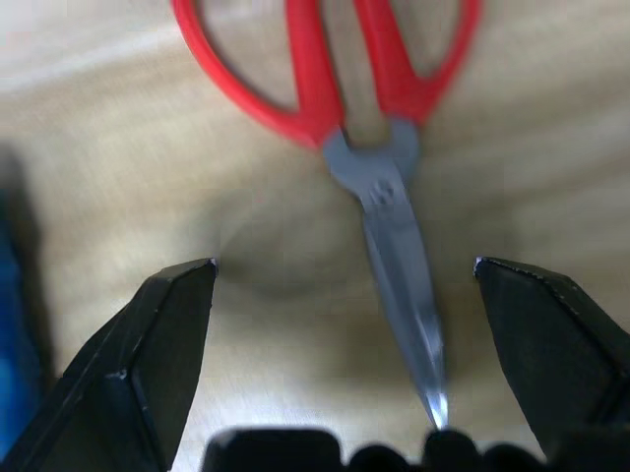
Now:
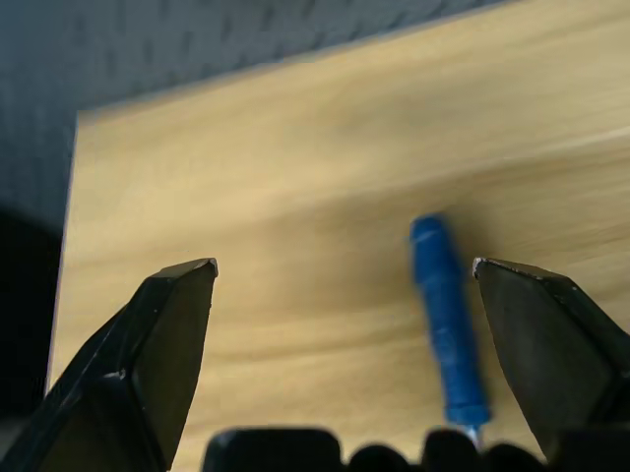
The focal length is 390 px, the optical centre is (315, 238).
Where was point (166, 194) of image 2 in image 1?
out of view
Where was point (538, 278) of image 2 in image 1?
on the gripper
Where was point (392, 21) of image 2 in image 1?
out of view
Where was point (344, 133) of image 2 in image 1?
out of view
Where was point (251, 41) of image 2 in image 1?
out of view
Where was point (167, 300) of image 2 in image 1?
on the gripper
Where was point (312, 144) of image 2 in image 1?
out of view
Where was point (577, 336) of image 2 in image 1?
on the gripper
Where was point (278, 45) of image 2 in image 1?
out of view
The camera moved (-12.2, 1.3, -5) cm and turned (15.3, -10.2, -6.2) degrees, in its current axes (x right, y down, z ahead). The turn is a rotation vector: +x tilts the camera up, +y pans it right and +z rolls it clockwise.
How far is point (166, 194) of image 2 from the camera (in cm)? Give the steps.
In image 1: out of view, so can't triangulate
Depth ≈ 22.2 cm
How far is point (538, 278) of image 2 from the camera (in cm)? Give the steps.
In image 1: it moves with the camera, so can't triangulate
Depth ≈ 7.7 cm
